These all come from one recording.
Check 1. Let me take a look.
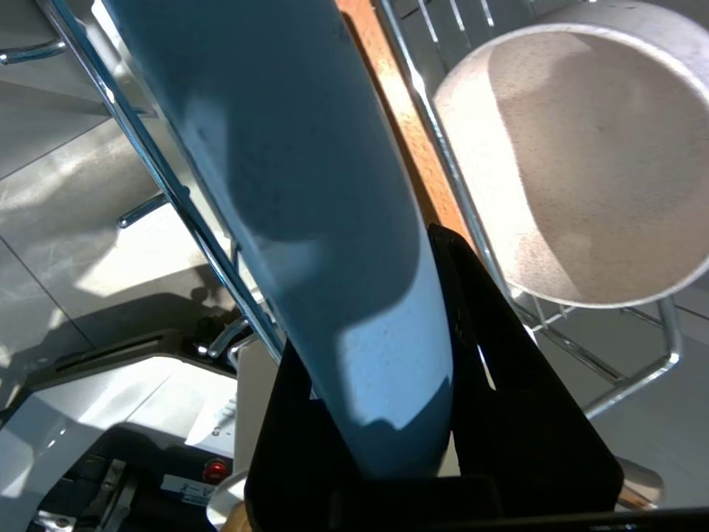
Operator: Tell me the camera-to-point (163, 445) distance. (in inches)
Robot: ~22.2 in
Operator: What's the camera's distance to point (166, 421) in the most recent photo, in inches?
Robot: ~21.6 in
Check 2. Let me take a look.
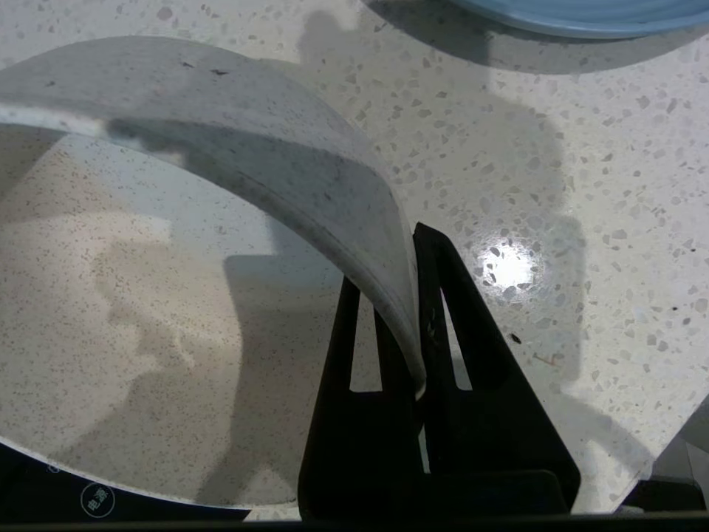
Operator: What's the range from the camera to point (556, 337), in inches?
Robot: ~6.7 in
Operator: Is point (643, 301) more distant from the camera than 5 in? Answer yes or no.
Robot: yes
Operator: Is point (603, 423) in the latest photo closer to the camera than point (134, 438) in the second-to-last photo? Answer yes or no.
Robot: yes
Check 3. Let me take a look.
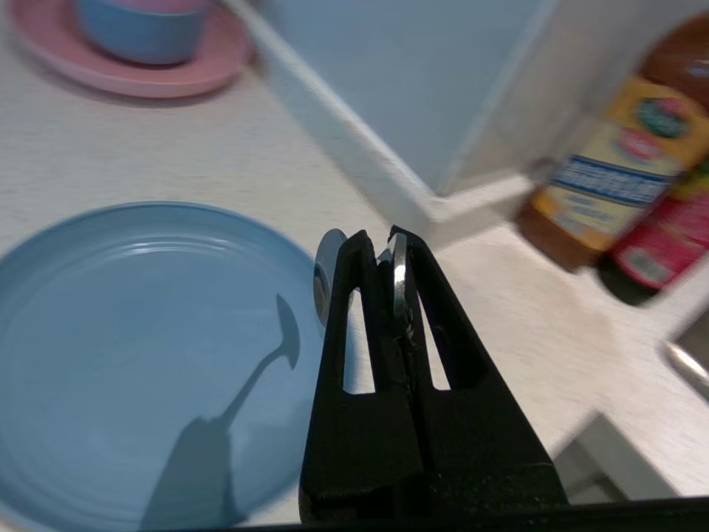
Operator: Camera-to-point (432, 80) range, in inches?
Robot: ~14.0 in
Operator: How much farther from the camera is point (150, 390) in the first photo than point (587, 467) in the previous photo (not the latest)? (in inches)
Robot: 14.5 in
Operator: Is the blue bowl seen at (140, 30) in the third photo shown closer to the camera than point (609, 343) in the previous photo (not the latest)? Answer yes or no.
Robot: no
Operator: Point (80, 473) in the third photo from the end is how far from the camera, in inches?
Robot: ~23.2 in
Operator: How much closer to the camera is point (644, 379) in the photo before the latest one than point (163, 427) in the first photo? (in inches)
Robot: 15.1 in
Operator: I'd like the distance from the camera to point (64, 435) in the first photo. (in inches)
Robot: ~21.3 in
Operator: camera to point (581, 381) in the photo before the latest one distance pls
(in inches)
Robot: ~6.6 in
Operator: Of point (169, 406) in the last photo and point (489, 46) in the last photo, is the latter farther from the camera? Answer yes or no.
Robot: yes
